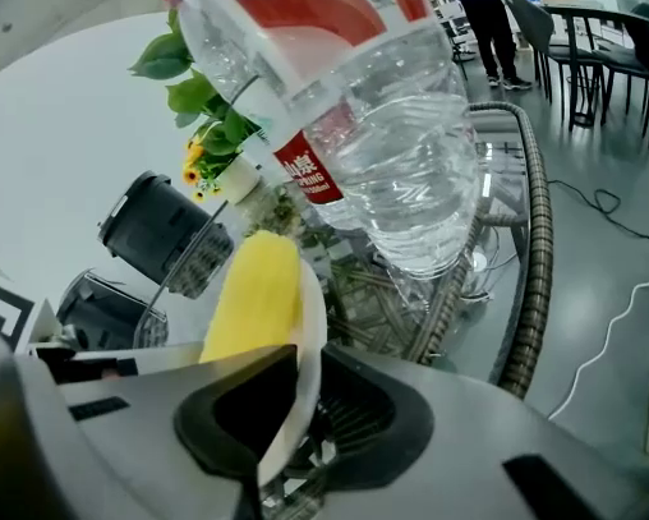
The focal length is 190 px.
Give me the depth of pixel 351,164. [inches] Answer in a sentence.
In this image, the depth of pixel 351,164 is roughly 2.5 inches.

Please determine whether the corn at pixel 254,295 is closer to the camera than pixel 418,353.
nope

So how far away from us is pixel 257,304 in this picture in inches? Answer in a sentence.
In this image, the depth of pixel 257,304 is roughly 4.7 inches.

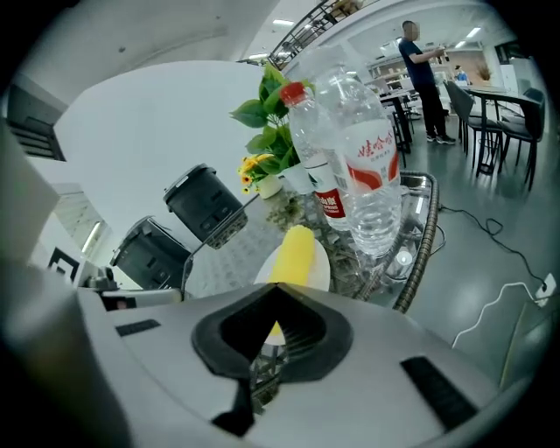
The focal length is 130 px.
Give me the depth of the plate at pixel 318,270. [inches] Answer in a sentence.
In this image, the depth of the plate at pixel 318,270 is roughly 6.8 inches.

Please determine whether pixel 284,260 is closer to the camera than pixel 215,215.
yep

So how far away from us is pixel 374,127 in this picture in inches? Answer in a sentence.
In this image, the depth of pixel 374,127 is roughly 2.8 inches.

